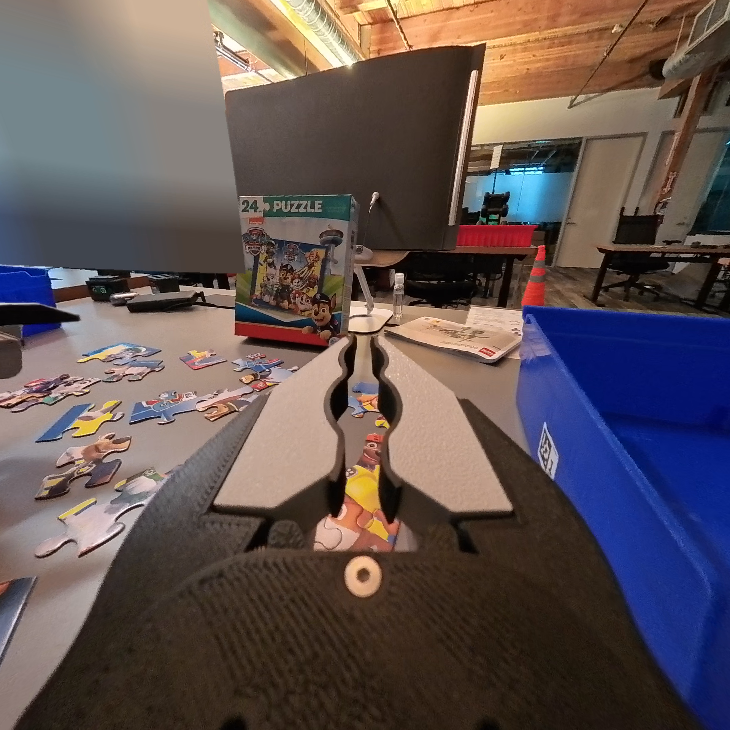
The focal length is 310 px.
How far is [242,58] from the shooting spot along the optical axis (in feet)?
14.29

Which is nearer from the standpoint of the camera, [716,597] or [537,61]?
[716,597]

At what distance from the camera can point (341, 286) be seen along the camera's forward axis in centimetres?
43.8

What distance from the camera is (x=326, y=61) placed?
164.66 inches

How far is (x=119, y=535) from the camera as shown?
0.19 m

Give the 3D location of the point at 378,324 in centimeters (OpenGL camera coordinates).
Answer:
(2.6, 7.8, -58.3)

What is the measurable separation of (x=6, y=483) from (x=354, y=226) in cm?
43.7

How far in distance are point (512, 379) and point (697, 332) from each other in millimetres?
164

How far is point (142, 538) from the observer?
0.192 feet

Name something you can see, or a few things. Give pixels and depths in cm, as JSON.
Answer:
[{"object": "puzzle box", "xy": [294, 268], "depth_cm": 45.4}, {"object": "booklet", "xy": [454, 340], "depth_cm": 49.3}, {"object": "blue bin", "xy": [632, 395], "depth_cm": 30.7}]

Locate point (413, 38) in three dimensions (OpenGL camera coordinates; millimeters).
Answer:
(671, 4479, -4207)

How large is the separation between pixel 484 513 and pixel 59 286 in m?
1.10

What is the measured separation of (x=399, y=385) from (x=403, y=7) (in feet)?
19.45

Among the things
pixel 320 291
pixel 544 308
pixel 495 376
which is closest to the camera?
pixel 544 308

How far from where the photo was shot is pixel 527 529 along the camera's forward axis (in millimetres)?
60

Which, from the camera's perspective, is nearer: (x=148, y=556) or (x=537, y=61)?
(x=148, y=556)

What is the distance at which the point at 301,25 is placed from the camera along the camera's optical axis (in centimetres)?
322.2

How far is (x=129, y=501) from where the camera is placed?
0.699 feet
